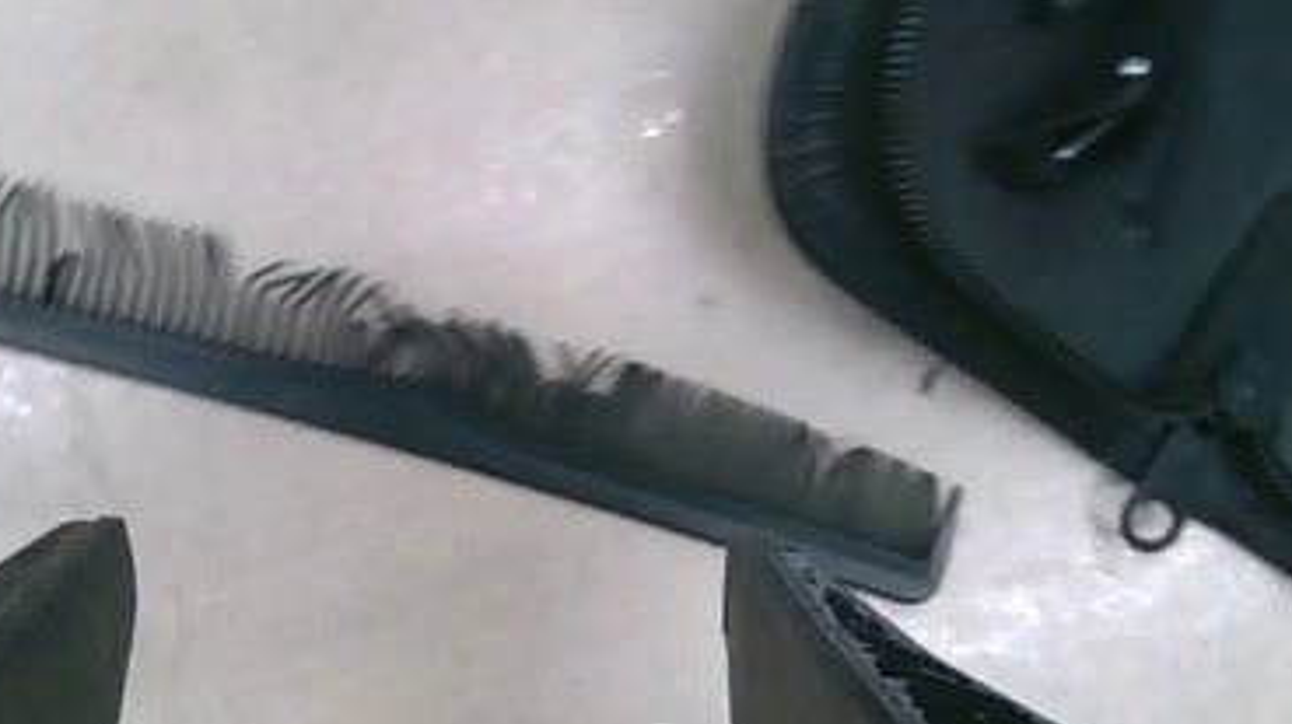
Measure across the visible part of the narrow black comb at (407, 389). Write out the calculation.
Physical size ≈ 2.0 cm
Endpoints: (392, 444), (428, 316)
Apparent size = √((428 - 392)² + (444 - 316)²) = 133 px
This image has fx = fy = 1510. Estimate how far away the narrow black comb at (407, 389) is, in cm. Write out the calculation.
Distance from the camera = focal length × physical size / apparent size = 1510 × 2.0 / 133 = 22.7 cm
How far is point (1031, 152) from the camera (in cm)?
21.2
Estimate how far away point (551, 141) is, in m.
0.23
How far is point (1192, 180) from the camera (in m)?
0.23
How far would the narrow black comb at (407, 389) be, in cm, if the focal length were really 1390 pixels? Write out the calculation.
Distance from the camera = focal length × physical size / apparent size = 1390 × 2.0 / 133 = 20.9 cm
